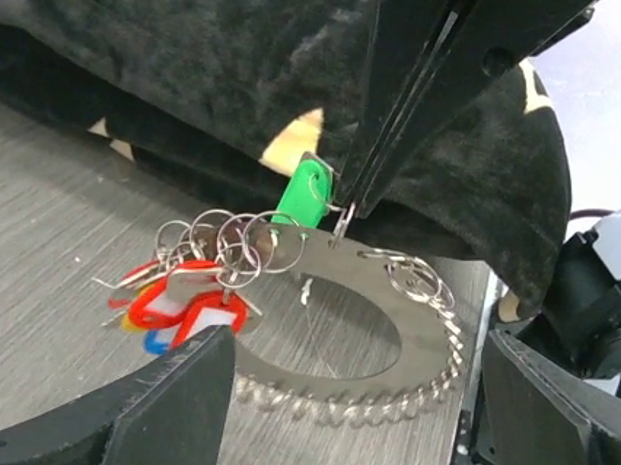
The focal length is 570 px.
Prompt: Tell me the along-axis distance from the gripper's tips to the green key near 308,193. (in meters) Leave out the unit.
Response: 0.072

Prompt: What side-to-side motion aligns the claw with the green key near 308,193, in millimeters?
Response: left 18

